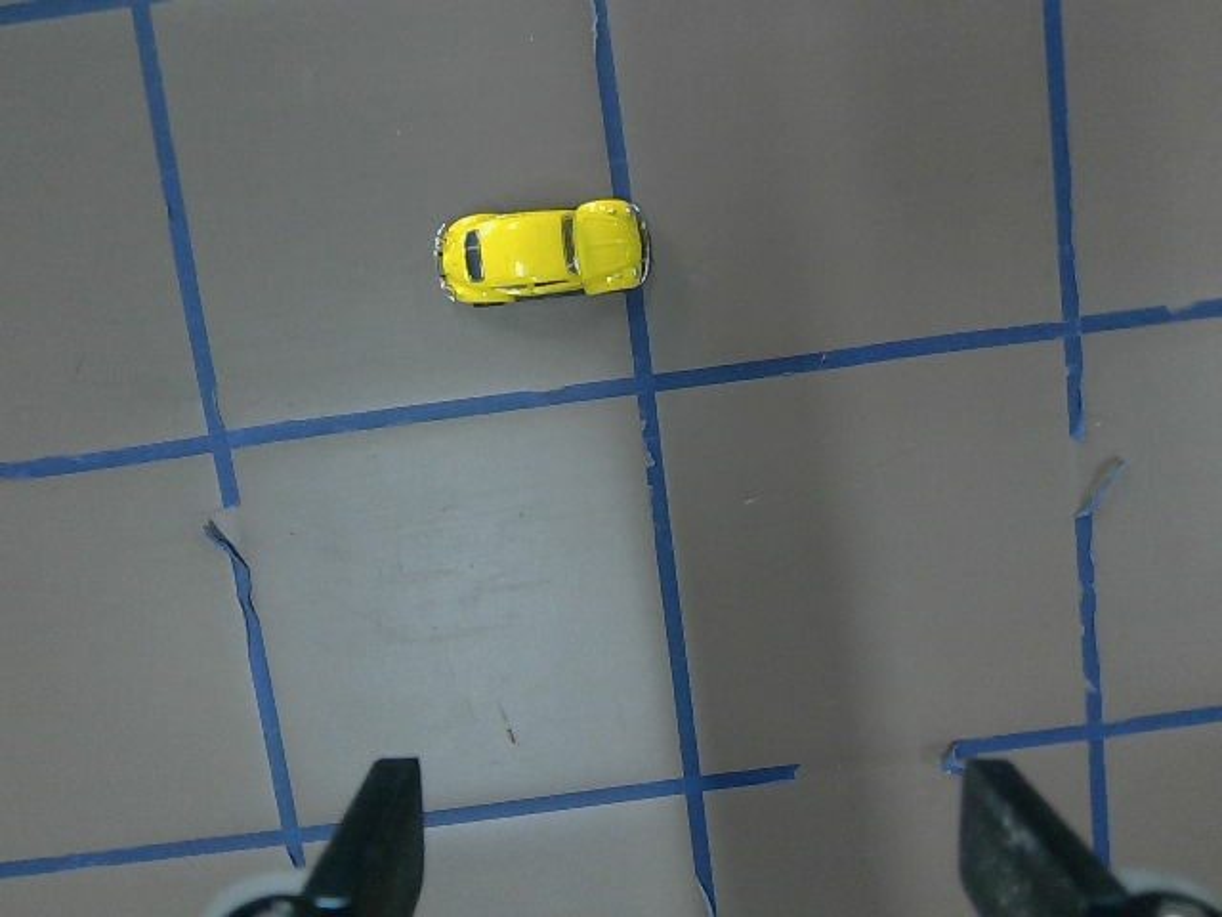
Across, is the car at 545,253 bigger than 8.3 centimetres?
no
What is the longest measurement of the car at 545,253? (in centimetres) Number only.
11.2
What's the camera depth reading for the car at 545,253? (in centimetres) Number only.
45.1
